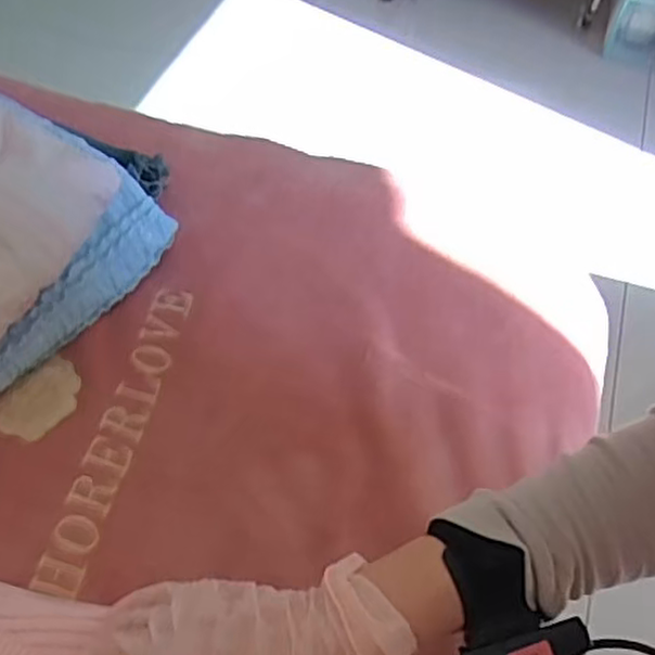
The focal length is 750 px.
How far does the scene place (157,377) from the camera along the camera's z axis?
1.864ft

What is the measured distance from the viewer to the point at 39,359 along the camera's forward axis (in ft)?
1.84

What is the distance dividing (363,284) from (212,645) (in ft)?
1.14

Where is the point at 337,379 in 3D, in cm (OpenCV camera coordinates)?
(0.6, 4.1, 58.0)

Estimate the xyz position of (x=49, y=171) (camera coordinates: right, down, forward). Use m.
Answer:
(-0.207, -0.114, 0.543)

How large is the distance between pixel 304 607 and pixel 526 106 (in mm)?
1359

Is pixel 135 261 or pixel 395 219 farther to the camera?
pixel 395 219

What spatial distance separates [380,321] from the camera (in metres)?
0.62

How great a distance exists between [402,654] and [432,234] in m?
1.54

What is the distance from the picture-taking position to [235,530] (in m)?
0.49

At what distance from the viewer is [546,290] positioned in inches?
68.52

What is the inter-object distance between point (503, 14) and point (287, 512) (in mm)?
1673

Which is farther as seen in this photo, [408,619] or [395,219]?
[395,219]

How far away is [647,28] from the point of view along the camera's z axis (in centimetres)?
180.9

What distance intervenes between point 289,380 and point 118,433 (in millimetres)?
135

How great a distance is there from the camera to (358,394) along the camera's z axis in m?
0.57

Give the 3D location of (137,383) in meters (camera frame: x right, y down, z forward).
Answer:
(-0.149, 0.044, 0.567)

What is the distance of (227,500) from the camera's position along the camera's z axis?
502 mm

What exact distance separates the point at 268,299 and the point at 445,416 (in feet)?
0.56

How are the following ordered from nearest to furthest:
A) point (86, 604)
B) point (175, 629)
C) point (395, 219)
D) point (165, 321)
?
point (175, 629), point (86, 604), point (165, 321), point (395, 219)

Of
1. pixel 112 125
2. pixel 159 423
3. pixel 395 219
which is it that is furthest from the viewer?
pixel 112 125

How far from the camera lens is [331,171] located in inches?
29.98
